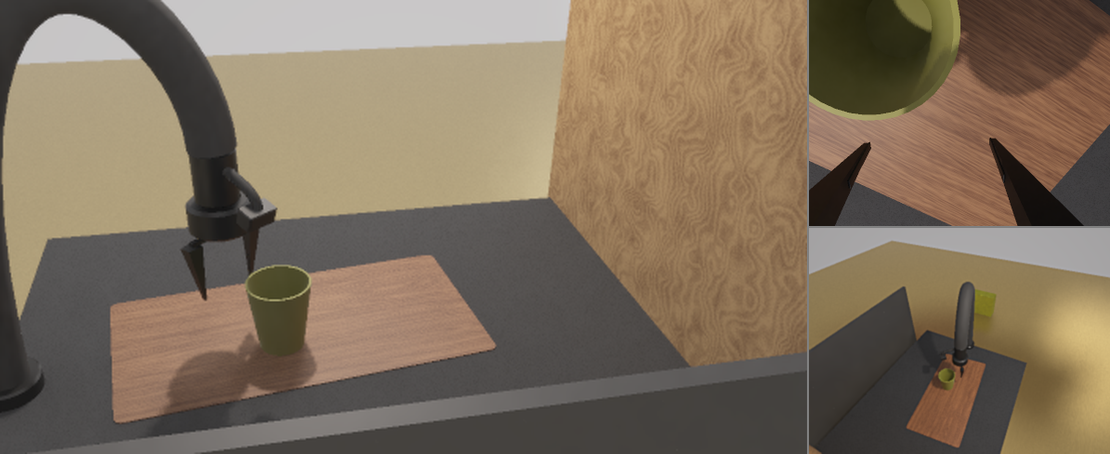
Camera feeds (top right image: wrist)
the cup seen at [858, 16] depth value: 0.165 metres
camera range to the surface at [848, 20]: 0.152 metres
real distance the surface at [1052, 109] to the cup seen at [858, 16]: 0.195 metres
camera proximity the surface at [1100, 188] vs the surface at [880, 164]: the surface at [880, 164]
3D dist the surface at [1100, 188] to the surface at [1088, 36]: 0.173 metres
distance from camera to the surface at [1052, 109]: 0.229 metres
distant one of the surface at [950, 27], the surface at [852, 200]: the surface at [852, 200]
